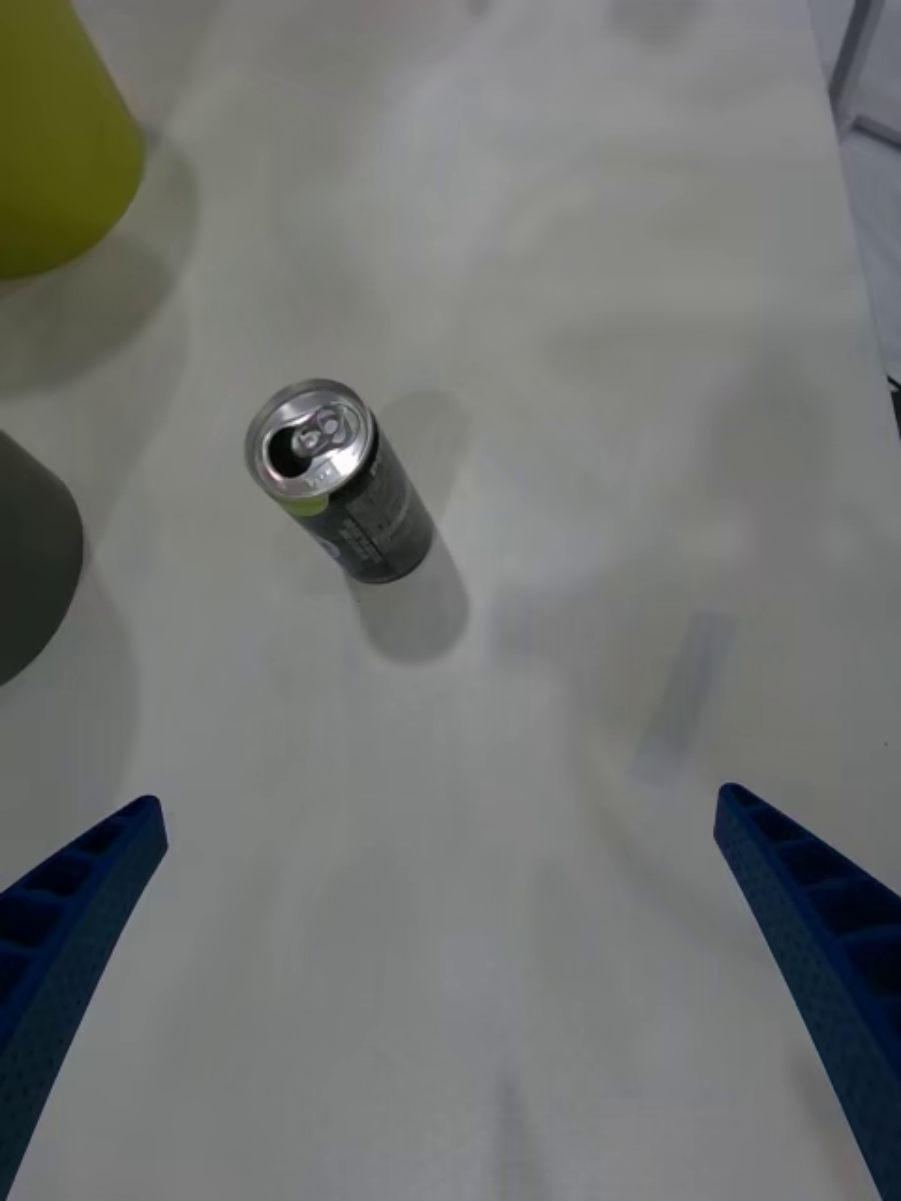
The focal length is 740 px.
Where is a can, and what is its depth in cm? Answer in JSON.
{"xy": [323, 456], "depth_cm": 28.1}
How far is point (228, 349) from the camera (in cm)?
44.0
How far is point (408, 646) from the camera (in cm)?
36.2
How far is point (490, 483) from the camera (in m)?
0.378
